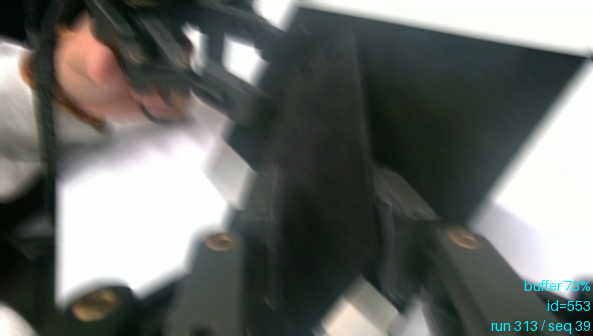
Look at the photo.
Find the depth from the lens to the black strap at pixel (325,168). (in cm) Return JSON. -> {"result_cm": 10.8}
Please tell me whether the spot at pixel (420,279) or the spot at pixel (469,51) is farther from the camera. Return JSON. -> {"result": "spot at pixel (469,51)"}
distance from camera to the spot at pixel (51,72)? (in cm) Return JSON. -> {"result_cm": 22.3}
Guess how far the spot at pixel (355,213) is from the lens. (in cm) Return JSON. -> {"result_cm": 8.7}
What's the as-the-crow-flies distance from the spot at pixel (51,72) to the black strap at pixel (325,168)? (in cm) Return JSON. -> {"result_cm": 23.4}
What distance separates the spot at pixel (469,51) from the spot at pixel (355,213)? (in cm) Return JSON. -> {"result_cm": 6.6}
